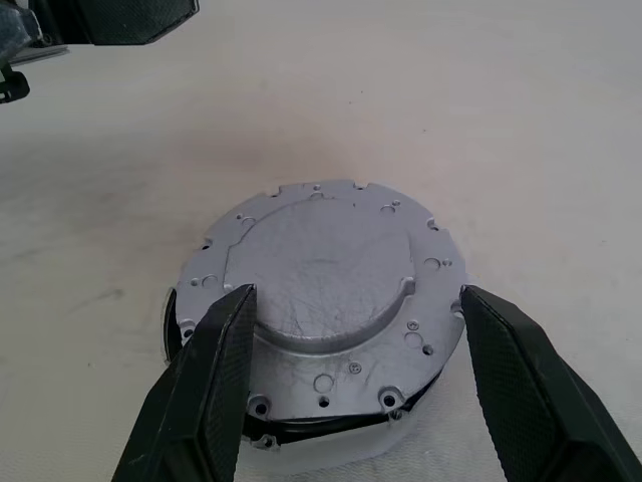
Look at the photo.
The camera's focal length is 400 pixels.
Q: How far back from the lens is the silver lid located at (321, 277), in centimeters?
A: 10.7 cm
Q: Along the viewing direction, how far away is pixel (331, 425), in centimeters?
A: 9.4 cm
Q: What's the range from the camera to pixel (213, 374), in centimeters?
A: 7.0 cm
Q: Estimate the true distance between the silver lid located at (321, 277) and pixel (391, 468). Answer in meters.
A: 0.060 m
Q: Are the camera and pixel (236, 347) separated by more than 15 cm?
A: No
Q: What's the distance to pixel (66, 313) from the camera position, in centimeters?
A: 15.5 cm
